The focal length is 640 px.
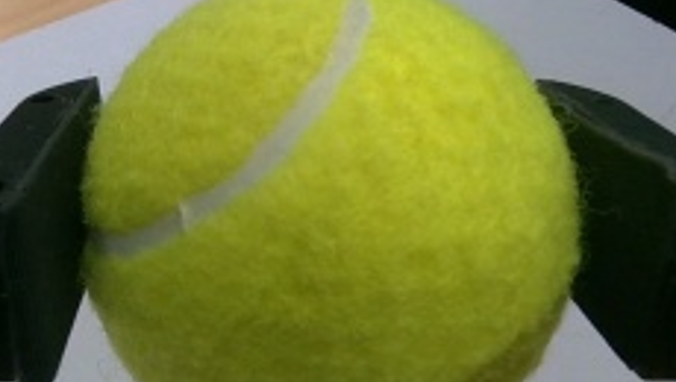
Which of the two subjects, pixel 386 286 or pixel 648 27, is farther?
pixel 648 27

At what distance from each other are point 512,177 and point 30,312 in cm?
6.1

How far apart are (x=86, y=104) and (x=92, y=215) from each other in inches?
0.80

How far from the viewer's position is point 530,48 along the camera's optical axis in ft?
1.552

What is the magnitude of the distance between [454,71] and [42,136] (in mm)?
55

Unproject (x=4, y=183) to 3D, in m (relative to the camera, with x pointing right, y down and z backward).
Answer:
(-0.041, -0.001, -0.074)

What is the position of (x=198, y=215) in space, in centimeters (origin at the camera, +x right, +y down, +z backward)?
(-1.7, 0.3, -7.5)

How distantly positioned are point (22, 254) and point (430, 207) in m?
0.048

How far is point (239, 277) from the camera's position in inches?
2.88

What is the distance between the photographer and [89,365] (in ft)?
0.805

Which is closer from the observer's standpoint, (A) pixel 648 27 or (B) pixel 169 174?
(B) pixel 169 174

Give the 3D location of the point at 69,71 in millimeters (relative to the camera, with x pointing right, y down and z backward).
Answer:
(-155, -69, -352)

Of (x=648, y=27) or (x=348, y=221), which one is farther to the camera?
(x=648, y=27)

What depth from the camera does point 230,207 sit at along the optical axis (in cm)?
7.3

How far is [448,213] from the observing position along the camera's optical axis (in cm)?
7.3

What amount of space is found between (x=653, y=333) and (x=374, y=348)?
0.039 meters

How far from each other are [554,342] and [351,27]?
26.5cm

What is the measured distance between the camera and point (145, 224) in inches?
3.12

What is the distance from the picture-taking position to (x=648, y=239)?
0.088m

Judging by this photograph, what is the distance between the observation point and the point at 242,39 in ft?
0.257

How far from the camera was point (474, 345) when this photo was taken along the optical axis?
7.8cm
